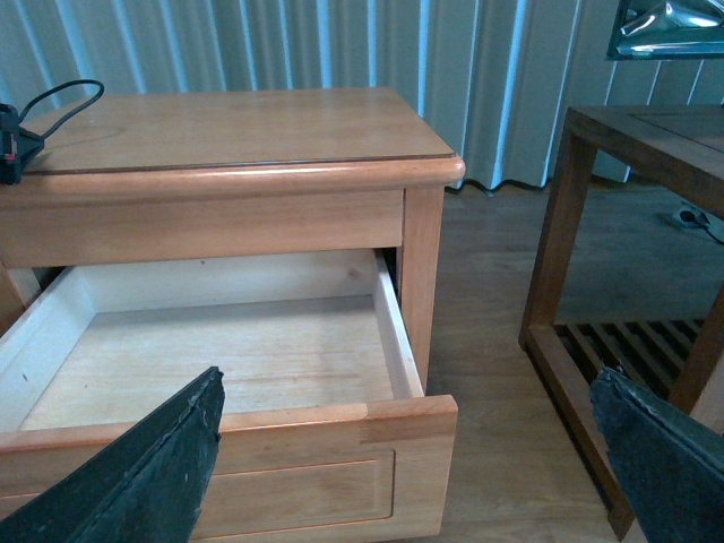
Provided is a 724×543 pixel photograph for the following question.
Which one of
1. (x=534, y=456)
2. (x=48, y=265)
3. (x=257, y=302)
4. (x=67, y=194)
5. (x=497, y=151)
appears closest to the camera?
(x=67, y=194)

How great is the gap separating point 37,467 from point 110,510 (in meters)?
0.264

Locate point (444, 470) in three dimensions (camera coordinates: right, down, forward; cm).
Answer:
(5.5, 13.0, 30.1)

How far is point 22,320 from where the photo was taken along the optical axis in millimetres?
411

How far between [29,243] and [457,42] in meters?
1.356

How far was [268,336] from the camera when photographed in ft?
1.631

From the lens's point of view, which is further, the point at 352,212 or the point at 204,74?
the point at 204,74

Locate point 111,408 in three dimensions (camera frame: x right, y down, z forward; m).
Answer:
(-0.233, 0.122, 0.414)

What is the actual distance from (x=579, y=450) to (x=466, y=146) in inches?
46.05

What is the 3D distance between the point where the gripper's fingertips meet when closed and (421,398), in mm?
191

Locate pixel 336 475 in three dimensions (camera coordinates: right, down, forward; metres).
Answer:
(-0.017, 0.130, 0.294)

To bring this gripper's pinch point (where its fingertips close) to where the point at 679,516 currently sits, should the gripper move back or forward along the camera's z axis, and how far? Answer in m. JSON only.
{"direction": "back", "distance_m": 0.026}

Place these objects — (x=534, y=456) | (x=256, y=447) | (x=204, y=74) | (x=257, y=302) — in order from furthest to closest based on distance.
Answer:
1. (x=204, y=74)
2. (x=534, y=456)
3. (x=257, y=302)
4. (x=256, y=447)

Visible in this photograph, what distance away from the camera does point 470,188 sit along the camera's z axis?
168.9 cm

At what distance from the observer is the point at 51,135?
473mm

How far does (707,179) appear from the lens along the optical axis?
431mm

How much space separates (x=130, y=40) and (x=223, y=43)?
0.888 ft

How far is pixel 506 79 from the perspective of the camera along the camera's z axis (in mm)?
1434

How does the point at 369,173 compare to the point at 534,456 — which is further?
the point at 534,456

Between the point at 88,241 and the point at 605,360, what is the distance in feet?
2.744

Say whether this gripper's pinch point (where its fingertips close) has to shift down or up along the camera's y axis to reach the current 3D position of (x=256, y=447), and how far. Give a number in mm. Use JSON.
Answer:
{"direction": "down", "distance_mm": 81}

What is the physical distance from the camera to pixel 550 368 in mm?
790

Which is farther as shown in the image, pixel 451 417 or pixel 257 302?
pixel 257 302

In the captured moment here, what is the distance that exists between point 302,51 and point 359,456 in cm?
141.1

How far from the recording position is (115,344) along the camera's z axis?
0.488 m

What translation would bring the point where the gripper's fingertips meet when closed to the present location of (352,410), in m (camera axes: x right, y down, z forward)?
(-0.014, 0.058, 0.173)

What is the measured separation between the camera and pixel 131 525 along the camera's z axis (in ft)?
0.226
